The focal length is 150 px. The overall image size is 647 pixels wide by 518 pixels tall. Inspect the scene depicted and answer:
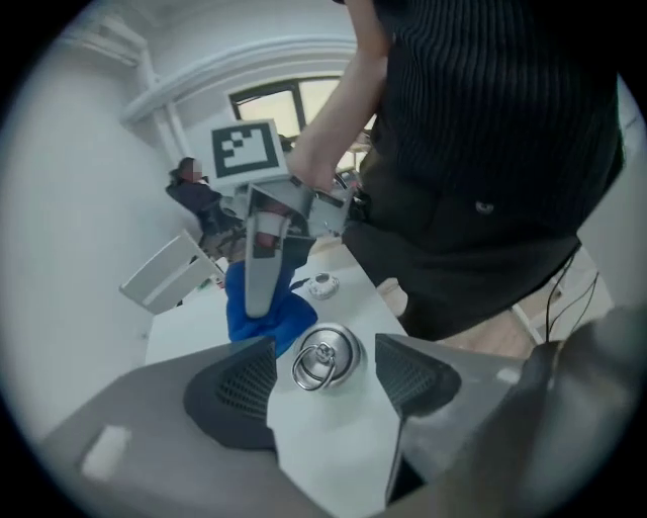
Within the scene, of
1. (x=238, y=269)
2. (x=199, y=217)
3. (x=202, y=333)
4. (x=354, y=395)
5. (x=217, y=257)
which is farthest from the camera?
(x=217, y=257)

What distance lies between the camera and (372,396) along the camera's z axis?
159 millimetres

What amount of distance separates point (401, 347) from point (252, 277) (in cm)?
11.8

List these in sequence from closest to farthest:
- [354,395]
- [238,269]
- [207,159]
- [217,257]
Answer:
[207,159] → [238,269] → [354,395] → [217,257]

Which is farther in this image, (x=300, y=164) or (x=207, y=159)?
(x=300, y=164)

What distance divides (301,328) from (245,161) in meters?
0.17

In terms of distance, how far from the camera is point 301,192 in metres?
0.12

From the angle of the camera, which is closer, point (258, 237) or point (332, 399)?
point (258, 237)

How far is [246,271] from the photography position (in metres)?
0.12

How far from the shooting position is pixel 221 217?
52.20 inches

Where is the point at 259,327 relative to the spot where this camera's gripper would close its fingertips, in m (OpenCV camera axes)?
(-0.074, 0.014, 0.029)

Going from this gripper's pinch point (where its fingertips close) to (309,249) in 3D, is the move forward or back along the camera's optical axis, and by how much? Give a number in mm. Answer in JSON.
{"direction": "forward", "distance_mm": 95}

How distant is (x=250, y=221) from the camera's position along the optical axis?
0.11m

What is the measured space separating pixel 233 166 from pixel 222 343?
0.955 ft

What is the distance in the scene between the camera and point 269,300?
0.451 ft

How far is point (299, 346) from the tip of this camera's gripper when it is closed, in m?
0.13

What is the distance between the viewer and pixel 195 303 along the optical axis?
298 millimetres

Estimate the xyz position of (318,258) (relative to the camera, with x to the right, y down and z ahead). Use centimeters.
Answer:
(-1.5, -0.4, 34.4)

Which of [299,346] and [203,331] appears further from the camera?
[203,331]

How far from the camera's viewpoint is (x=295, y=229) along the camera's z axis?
190 mm

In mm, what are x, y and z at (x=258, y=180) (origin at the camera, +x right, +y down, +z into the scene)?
(-50, -59, 100)

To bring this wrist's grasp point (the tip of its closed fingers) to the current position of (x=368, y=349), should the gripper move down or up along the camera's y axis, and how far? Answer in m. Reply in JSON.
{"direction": "down", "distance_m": 0.081}

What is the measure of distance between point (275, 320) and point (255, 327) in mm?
22

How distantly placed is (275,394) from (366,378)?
0.436 feet

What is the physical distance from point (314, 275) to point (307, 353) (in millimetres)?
143

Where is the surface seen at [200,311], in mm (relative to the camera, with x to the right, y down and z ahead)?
(-285, 117, 282)

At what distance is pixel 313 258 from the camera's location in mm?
347
